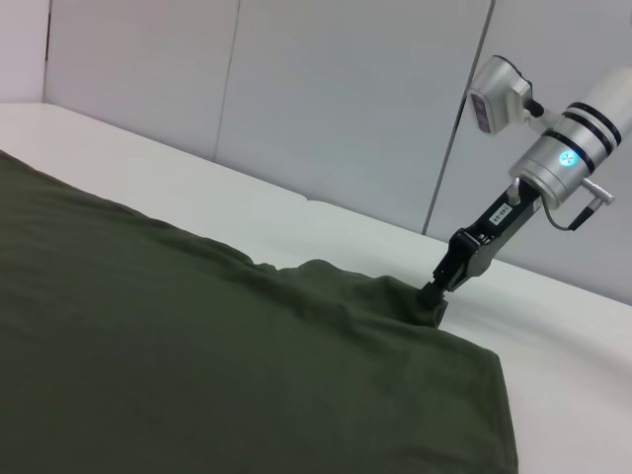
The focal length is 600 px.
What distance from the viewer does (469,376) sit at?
1.624 ft

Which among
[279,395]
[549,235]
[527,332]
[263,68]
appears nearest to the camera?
[279,395]

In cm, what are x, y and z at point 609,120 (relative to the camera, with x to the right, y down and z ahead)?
(25.7, -10.3, 52.0)

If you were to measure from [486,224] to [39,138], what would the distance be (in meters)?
0.688

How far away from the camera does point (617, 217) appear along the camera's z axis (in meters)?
0.777

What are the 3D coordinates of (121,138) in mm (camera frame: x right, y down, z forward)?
(-317, -174, 1027)

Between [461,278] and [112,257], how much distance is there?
1.101 ft

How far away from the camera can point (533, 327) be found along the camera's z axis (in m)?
0.643

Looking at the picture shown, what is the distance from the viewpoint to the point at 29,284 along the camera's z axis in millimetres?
496

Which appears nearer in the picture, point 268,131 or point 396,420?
point 396,420

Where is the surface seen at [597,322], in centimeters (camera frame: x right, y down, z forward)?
(33.4, 9.4, 70.2)

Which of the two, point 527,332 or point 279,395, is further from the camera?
point 527,332

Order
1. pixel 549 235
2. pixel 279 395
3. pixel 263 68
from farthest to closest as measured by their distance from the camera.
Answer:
pixel 263 68, pixel 549 235, pixel 279 395

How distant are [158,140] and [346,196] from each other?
366 mm

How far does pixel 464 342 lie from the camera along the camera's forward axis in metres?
0.535

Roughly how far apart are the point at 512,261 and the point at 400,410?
471mm

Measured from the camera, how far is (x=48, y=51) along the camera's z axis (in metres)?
1.103

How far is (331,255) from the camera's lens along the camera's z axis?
722 mm

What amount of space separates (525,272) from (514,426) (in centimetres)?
40.6

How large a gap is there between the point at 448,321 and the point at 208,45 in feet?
2.049

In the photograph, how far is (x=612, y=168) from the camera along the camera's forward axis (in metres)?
0.767

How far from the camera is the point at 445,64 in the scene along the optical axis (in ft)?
2.711

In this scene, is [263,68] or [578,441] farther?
[263,68]
